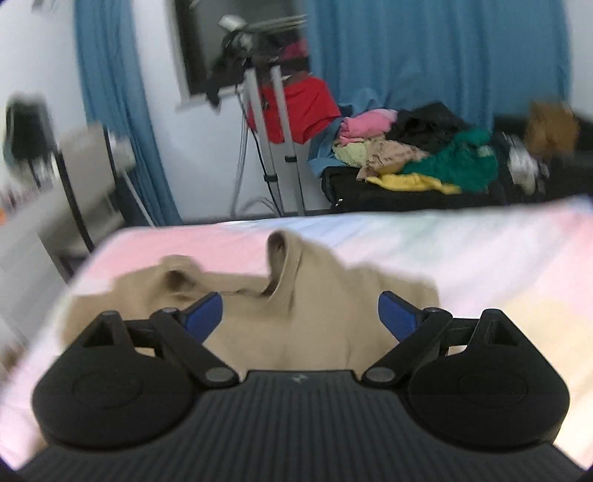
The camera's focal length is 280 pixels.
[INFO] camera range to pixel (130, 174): 1438 millimeters.
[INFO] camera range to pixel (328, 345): 250 millimeters.
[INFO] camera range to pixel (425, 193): 809 millimeters.
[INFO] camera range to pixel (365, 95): 1095 millimeters.
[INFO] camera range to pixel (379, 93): 1108 millimeters.
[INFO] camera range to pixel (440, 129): 900 millimeters.
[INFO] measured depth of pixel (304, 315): 277 millimeters.
